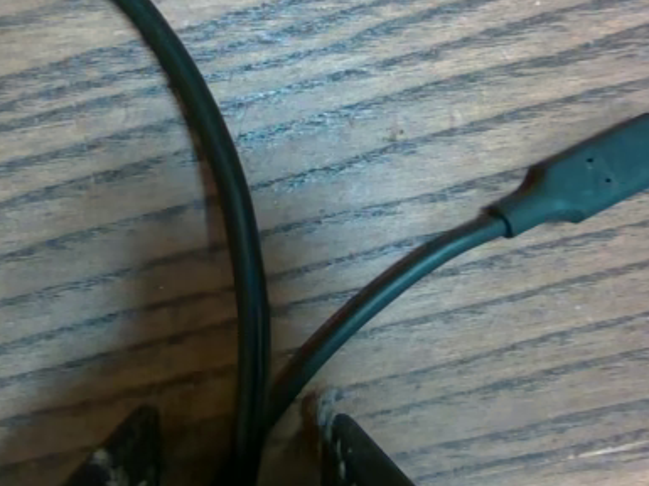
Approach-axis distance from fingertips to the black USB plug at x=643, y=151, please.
about 27 millimetres
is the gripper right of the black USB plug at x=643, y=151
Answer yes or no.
no
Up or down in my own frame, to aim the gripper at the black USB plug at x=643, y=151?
up
